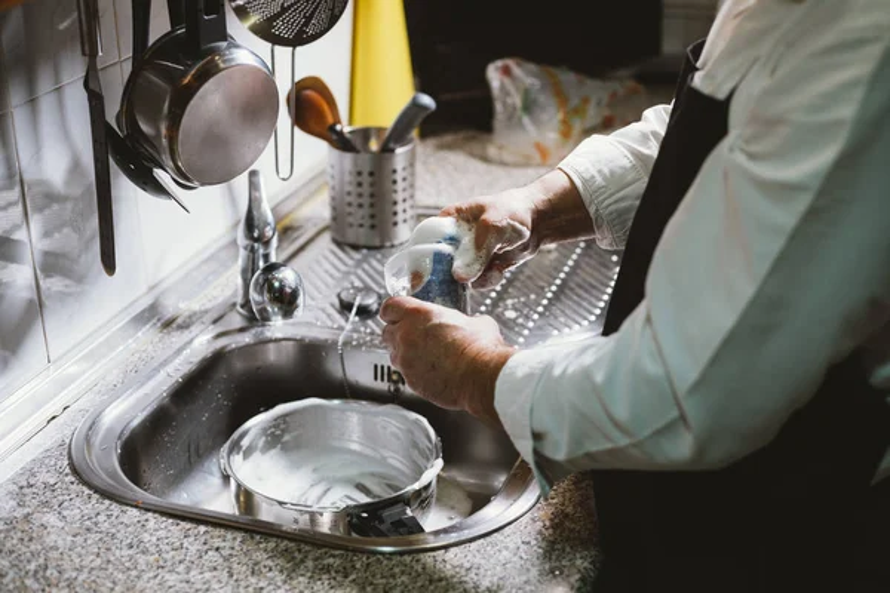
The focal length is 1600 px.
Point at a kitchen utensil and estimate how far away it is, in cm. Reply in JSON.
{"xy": [335, 466], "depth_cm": 159.0}
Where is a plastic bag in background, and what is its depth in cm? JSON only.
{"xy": [554, 110], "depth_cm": 211.5}
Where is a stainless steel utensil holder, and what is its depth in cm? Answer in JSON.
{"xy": [371, 191], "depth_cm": 181.1}
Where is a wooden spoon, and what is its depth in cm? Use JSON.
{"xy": [319, 116], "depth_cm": 180.3}
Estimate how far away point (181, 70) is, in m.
1.411
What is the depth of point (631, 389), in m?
1.186
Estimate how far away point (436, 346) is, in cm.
133.3
